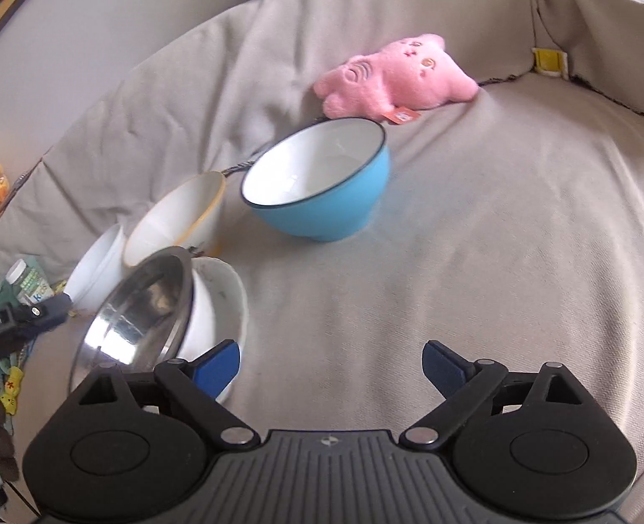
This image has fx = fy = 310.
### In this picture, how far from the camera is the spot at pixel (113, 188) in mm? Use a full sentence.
Looking through the camera, the spot at pixel (113, 188) is about 511 millimetres away.

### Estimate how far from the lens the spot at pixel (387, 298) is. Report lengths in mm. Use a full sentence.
Relative to the camera, the spot at pixel (387, 298) sits at a depth of 225 millimetres.

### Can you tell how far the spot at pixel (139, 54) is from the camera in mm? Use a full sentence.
The spot at pixel (139, 54) appears at a camera distance of 548 millimetres.

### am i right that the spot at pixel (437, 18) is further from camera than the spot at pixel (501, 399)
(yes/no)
yes

